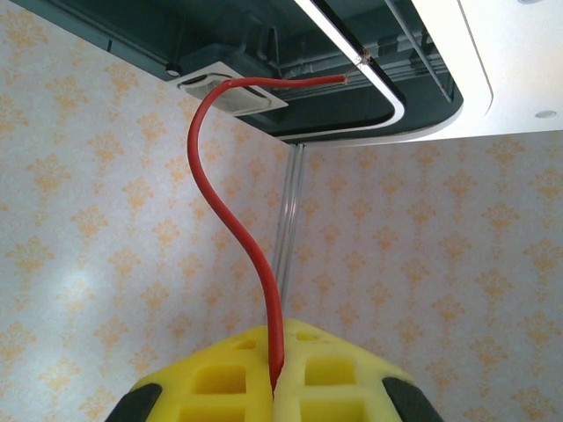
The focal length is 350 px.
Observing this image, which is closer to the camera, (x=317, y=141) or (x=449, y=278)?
(x=449, y=278)

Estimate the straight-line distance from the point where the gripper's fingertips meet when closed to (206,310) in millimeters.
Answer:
704

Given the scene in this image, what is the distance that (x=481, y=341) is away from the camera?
0.628 m

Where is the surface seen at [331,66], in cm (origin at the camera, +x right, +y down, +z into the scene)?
(46.2, -124.7, 295.2)

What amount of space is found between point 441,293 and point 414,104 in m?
2.934

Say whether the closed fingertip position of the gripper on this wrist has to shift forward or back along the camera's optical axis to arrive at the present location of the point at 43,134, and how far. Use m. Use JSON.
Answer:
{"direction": "forward", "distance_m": 0.410}

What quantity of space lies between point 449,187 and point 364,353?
713 mm

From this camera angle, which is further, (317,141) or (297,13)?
(317,141)

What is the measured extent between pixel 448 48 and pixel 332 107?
1501 millimetres

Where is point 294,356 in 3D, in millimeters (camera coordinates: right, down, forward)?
(3, 30, 71)

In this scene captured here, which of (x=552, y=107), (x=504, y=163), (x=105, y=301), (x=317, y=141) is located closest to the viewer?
(x=105, y=301)

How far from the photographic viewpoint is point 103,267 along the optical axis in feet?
1.911

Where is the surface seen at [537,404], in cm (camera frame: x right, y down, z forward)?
(43.0, 31.9, 56.8)

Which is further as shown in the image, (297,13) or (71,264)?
(297,13)

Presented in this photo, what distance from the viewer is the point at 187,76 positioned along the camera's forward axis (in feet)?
10.482

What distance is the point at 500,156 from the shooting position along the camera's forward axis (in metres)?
0.645

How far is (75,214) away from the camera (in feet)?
1.784

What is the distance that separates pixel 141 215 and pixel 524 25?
224.0 centimetres

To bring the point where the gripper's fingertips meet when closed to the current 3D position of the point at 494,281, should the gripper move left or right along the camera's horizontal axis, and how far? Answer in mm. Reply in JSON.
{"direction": "right", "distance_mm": 397}

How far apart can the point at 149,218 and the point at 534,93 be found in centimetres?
294.8

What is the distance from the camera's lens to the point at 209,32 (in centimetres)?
333.7

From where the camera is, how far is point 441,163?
712 millimetres

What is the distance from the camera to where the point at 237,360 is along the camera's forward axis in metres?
0.072

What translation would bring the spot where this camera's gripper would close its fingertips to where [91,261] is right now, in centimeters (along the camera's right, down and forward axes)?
(-30.7, 4.7, 47.2)

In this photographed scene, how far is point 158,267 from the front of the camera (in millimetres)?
662

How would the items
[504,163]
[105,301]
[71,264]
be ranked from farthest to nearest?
[504,163] > [105,301] > [71,264]

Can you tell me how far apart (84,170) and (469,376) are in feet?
2.504
